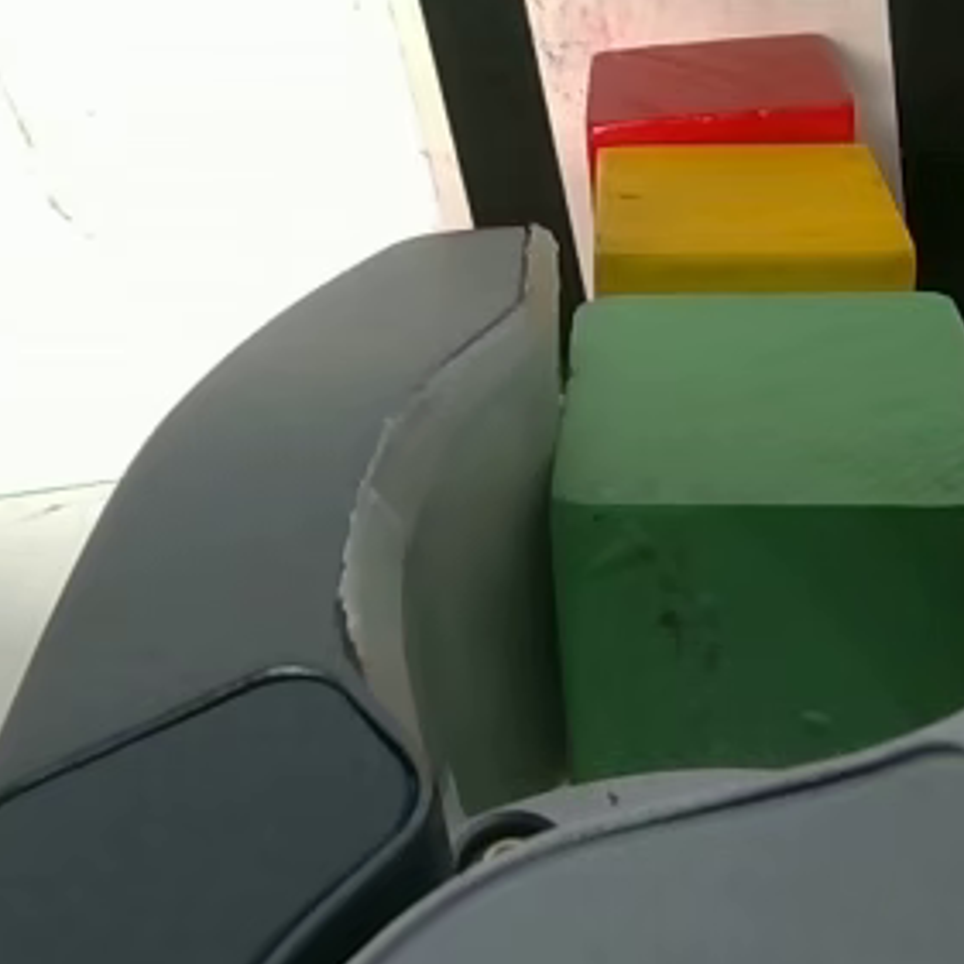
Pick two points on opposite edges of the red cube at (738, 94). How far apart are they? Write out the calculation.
Actual span ≈ 4.0 cm
Edges: (587, 113), (846, 82)
Span in pixels = √((846 - 587)² + (113 - 82)²) = 261 px
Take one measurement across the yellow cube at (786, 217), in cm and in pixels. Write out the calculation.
Actual span ≈ 3.9 cm
Edges: (598, 220), (900, 216)
Span in pixels = √((900 - 598)² + (220 - 216)²) = 302 px
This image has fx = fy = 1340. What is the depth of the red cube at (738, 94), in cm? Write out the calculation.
Distance = focal length · actual span / span in pixels = 1340 · 4.0 / 261 = 20.5 cm
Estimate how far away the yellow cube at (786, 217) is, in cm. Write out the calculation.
Distance = focal length · actual span / span in pixels = 1340 · 3.9 / 302 = 17.3 cm
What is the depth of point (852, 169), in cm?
18.8
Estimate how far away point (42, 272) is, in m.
0.260
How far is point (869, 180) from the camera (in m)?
0.185
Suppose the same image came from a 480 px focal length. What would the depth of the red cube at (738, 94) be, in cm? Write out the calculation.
Distance = focal length · actual span / span in pixels = 480 · 4.0 / 261 = 7.4 cm
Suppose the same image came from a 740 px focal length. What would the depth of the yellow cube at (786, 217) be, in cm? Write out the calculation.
Distance = focal length · actual span / span in pixels = 740 · 3.9 / 302 = 9.6 cm
